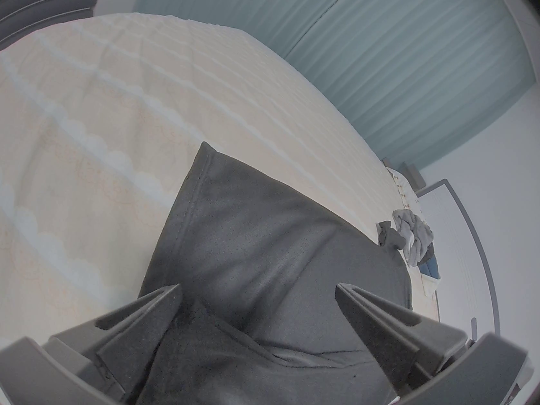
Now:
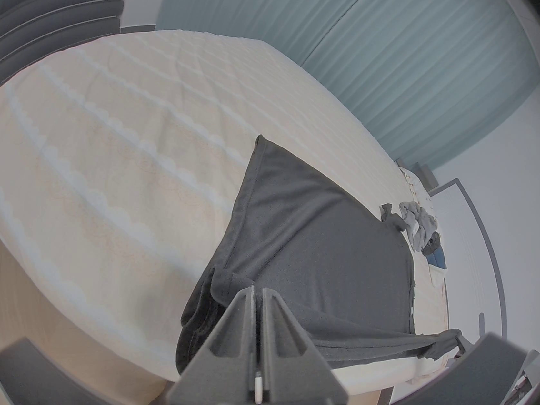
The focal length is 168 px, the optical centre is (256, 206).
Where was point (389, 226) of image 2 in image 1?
[387, 249]
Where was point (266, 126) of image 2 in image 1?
[221, 125]
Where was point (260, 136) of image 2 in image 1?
[203, 146]
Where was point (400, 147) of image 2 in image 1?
[387, 146]
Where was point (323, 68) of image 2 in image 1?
[308, 61]
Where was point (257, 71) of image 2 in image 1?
[226, 55]
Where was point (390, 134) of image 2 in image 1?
[378, 132]
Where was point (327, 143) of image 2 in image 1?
[314, 147]
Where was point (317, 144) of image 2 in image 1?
[301, 149]
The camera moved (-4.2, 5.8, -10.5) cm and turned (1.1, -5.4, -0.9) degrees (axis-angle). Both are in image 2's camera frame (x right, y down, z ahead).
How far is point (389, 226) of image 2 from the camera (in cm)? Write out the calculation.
Same point in image 1: (387, 249)
Lens distortion: too large to triangulate
Depth by eye ≈ 40.7 cm
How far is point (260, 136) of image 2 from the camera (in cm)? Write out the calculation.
Same point in image 1: (203, 146)
Lens distortion: small
Corrected for the turn = (203, 146) rotated by (-1.1, 5.4, 0.9) degrees = (221, 150)
Shift in x = 221 - 260 = -39 px
Pixels from centre = 221 - 256 = -35 px
Depth = (focal length × move right - pixels from centre × move ahead) / shift = (168 × (-4.2) - (-35) × (-10.5)) / (-39) = (-705.6 - 367.5) / (-39) = -1073.1 / (-39) = 27.5 cm
